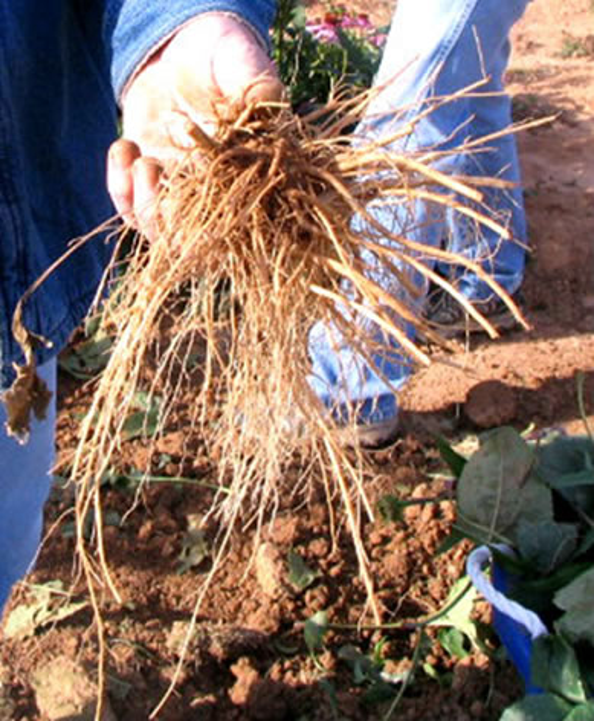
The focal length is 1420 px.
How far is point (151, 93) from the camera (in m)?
1.077
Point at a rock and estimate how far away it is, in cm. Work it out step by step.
Pixel: (490, 404)
Edge pixels: (464, 408), (516, 399)
Apparent span = sqrt((516 - 464)^2 + (408 - 399)^2) = 53 px
Physical span: about 6.3 cm
Distance = focal length * physical span / apparent span = 1420 * 6.3 / 53 = 168.8 cm
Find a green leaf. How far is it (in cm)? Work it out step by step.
Pixel: (501, 488)
Edge pixels: (490, 541), (509, 428)
Apparent span = sqrt((509 - 490)^2 + (541 - 428)^2) = 115 px
Physical span: about 10.3 cm
Distance = focal length * physical span / apparent span = 1420 * 10.3 / 115 = 127.2 cm
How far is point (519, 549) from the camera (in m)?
1.255
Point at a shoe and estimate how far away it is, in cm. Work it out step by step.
Pixel: (461, 320)
Edge pixels: (423, 313), (515, 316)
Apparent span = sqrt((515 - 423)^2 + (316 - 313)^2) = 92 px
Physical span: about 12.4 cm
Distance = focal length * physical span / apparent span = 1420 * 12.4 / 92 = 191.4 cm
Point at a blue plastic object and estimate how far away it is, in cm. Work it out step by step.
Pixel: (507, 611)
Edge pixels: (480, 547), (541, 692)
Apparent span = sqrt((541 - 480)^2 + (692 - 547)^2) = 157 px
Physical span: about 13.4 cm
Distance = focal length * physical span / apparent span = 1420 * 13.4 / 157 = 121.2 cm
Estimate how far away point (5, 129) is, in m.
1.033
